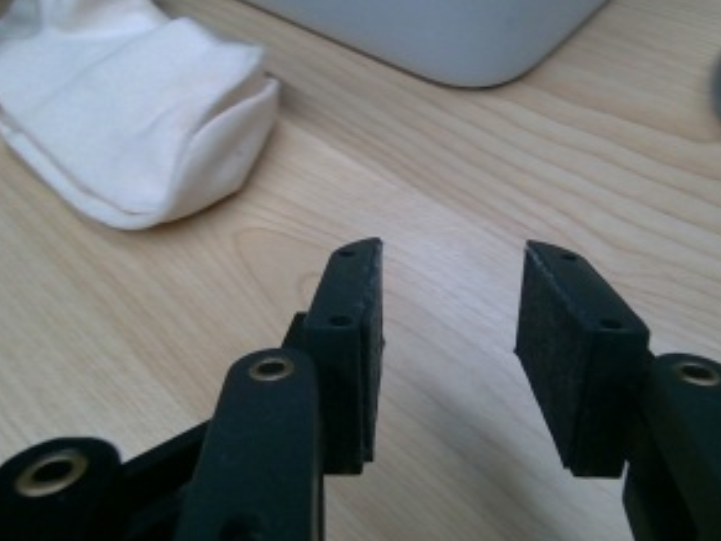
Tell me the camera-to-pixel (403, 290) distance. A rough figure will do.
0.15 metres
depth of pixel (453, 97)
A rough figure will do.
0.19 metres
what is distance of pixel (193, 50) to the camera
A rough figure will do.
0.21 metres
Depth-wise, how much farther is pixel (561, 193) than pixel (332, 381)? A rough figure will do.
0.09 metres
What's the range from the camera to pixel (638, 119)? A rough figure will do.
0.17 metres
